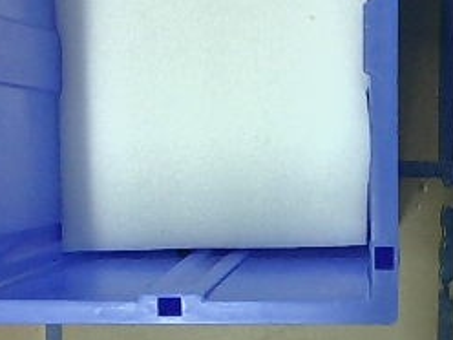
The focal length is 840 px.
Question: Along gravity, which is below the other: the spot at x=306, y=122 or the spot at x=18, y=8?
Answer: the spot at x=306, y=122

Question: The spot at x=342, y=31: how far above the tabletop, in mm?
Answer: about 30 millimeters

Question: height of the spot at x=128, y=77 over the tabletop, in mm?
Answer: about 34 millimeters

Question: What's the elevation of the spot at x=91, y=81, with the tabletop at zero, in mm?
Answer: about 35 millimeters

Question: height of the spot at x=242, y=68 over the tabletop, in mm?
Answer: about 32 millimeters

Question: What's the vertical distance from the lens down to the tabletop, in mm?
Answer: about 502 millimeters

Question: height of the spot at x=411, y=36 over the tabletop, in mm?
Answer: about 0 millimeters

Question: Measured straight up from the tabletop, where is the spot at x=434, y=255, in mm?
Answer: about 0 millimeters

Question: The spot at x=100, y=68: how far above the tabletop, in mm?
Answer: about 35 millimeters

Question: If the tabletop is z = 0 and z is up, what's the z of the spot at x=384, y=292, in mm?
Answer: about 133 millimeters

